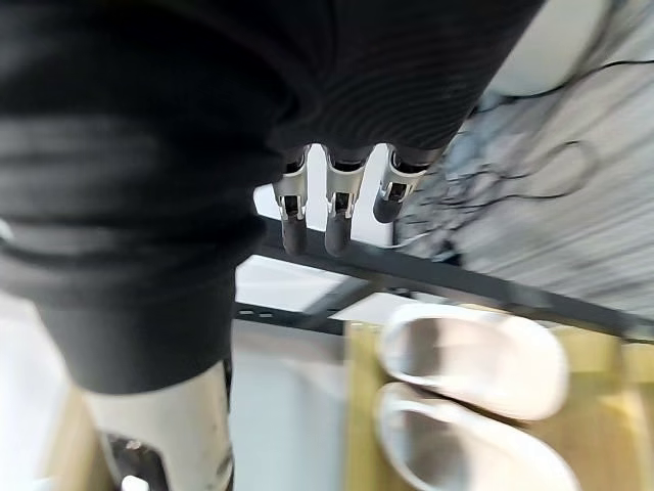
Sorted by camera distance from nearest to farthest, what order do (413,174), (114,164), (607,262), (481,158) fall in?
(114,164), (413,174), (607,262), (481,158)

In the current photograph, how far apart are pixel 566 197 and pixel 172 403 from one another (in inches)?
34.80

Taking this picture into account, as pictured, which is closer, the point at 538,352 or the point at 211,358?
the point at 211,358

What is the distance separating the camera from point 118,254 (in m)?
0.05

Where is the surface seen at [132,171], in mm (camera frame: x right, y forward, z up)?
(-23, 39, 11)

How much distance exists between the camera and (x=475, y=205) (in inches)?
37.92

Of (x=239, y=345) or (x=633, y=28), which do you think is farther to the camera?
(x=633, y=28)

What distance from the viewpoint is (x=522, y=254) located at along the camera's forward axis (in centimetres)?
77.5

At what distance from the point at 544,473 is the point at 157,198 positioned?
0.31 meters

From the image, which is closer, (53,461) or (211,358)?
(211,358)

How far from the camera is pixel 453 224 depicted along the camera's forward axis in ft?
3.45

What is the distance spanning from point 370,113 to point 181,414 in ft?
0.24

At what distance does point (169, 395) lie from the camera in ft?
0.20

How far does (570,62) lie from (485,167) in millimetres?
310

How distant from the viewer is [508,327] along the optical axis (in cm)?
27.1

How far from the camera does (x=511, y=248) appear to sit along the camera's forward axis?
0.81m

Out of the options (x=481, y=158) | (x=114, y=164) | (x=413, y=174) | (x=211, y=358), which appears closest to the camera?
(x=114, y=164)

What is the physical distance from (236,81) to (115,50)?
13mm

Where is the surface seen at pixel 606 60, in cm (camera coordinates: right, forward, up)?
(63.5, 65.8, 42.9)

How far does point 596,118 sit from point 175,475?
3.086 feet

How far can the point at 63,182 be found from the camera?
0.04 metres

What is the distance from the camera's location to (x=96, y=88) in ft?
0.11

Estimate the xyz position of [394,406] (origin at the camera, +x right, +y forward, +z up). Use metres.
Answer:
(0.087, 0.349, -0.170)
